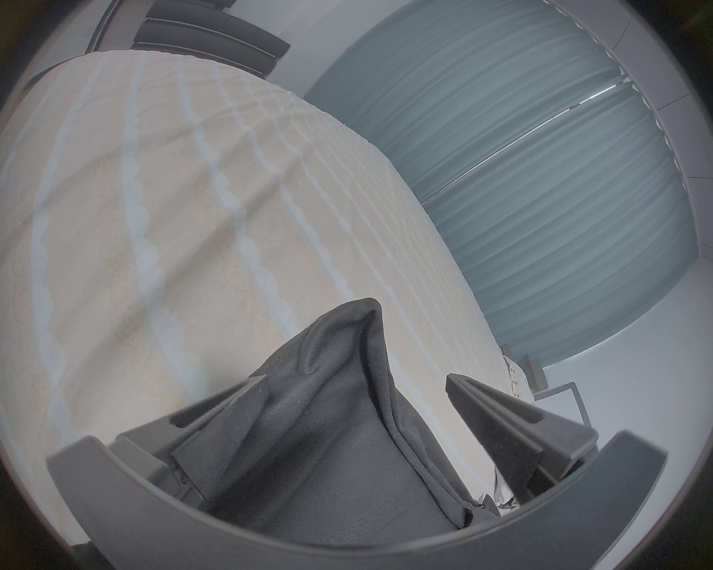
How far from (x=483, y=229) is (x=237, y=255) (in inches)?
58.20

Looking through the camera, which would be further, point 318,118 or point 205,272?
point 318,118

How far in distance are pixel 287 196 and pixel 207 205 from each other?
0.095 metres

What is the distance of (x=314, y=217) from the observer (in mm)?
218

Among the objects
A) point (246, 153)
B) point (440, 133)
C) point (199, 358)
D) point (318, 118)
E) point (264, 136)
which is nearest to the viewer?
point (199, 358)

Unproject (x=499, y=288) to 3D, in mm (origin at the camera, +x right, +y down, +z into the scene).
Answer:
(1058, 24, 1223)

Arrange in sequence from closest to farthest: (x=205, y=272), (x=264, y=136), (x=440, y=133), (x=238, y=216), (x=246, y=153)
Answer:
1. (x=205, y=272)
2. (x=238, y=216)
3. (x=246, y=153)
4. (x=264, y=136)
5. (x=440, y=133)

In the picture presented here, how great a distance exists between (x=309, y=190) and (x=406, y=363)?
0.831 ft

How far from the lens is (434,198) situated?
4.147 feet

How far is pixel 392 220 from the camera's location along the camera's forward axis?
0.436m

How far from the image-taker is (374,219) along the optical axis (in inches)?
13.99

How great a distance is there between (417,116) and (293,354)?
5.604 feet

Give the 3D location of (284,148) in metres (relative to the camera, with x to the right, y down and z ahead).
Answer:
(-0.104, -0.198, 0.235)

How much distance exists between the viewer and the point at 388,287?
0.272m

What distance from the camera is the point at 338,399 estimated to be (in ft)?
0.460

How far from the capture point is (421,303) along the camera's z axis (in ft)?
1.111

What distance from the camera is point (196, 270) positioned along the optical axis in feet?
0.330

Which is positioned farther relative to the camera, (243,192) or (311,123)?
(311,123)

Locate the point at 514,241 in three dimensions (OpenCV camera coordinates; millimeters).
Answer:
(1099, -304, 1081)

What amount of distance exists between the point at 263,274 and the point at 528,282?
163.2 cm

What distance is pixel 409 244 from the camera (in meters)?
0.450

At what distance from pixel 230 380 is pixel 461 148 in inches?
63.20

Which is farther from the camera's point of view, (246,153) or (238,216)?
(246,153)
